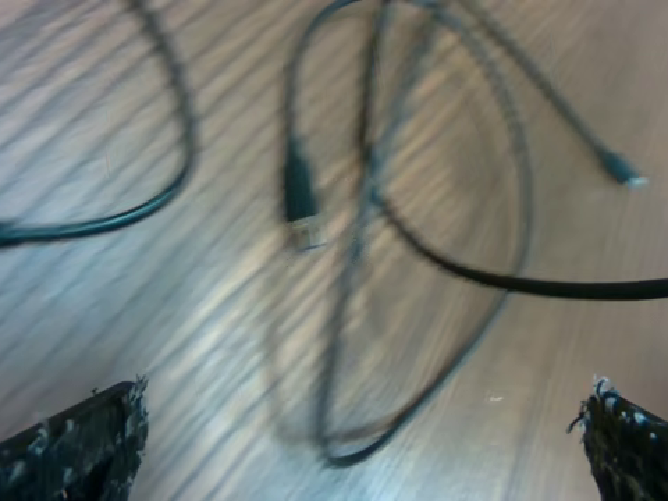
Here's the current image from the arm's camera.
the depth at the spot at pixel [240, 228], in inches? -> The z-distance from the camera to the spot at pixel [240, 228] is 7.3 in.
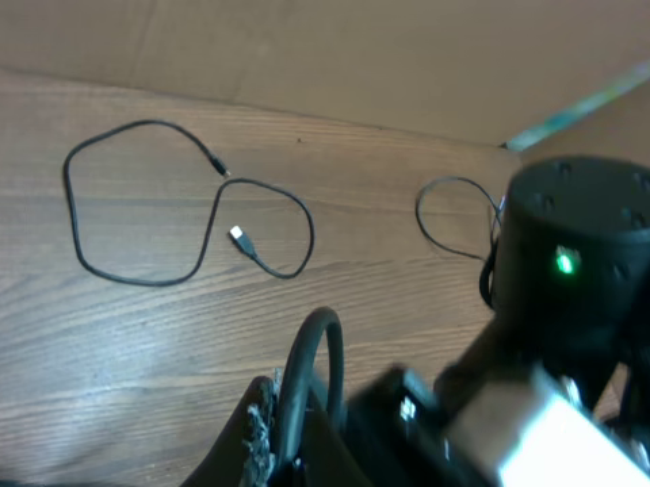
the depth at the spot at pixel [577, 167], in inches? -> The z-distance from the camera to the spot at pixel [577, 167] is 7.2 in.
